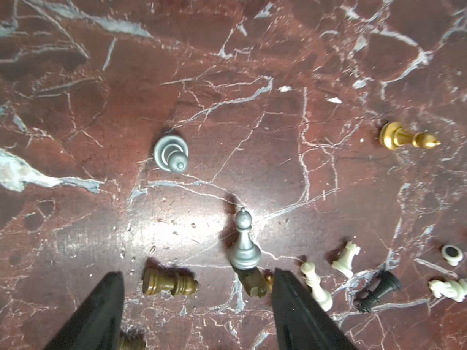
**Question:** Does the gold pawn at (394, 137) appear on the left or right relative to the tool tip? Answer in a sentence.
**Answer:** The lateral correction needed for the gold pawn at (394, 137) is to the right.

**Question:** Am I, at my fingertips, closer than 0.2 m to the silver pawn at (245, 253)? Write 1 for yes and 0 for no.
**Answer:** 1

**Question:** Distance from the jaw tips to the gold pawn at (394, 137) along the approach axis? Answer in a sentence.
**Answer:** The along-axis distance from the fingertips to the gold pawn at (394, 137) works out to 0.140 m.

